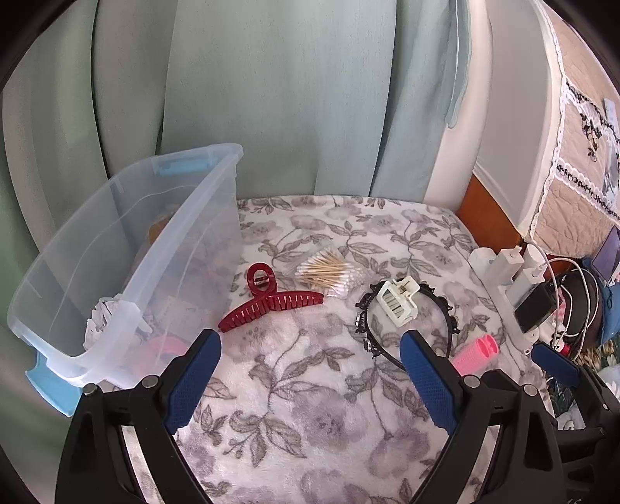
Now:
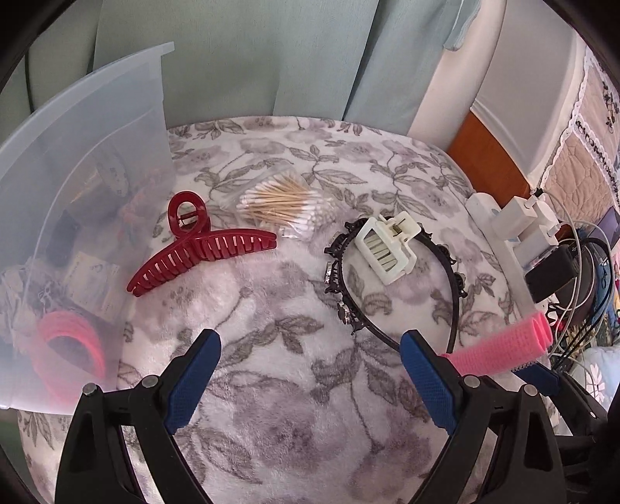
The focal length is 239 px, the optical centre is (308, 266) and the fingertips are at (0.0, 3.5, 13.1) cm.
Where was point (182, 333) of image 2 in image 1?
[258, 357]
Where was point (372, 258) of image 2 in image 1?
[388, 309]
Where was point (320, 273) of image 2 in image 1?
[353, 320]
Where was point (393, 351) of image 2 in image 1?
[401, 370]
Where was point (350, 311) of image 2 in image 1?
[371, 343]
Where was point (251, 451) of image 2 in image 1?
[302, 434]
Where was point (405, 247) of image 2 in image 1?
[409, 301]
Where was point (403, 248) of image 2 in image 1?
[408, 302]
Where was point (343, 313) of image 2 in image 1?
[367, 345]
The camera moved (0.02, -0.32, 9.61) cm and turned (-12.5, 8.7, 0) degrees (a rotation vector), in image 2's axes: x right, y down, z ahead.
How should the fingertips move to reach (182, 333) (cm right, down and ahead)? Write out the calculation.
Match in image 1: (258, 357)
Lens distortion: too large to triangulate
Depth ≈ 15.2 cm
Right of the camera ≈ -9.2 cm
Down from the camera ≈ 4.9 cm
Offset = (right, down, depth) - fingertips = (-9.2, 4.9, 15.2) - (0.0, 3.5, 13.1) = (-9.2, 1.4, 2.1) cm
Between the fingers? no
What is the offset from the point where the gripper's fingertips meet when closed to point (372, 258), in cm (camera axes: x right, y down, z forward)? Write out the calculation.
Match in image 1: (388, 309)
Lens distortion: too large to triangulate
Depth ≈ 19.6 cm
Right of the camera ≈ 5.4 cm
Down from the camera ≈ -0.6 cm
Offset = (right, down, depth) - fingertips = (5.4, -0.6, 19.6) - (0.0, 3.5, 13.1) = (5.4, -4.1, 6.5) cm
Between the fingers? no
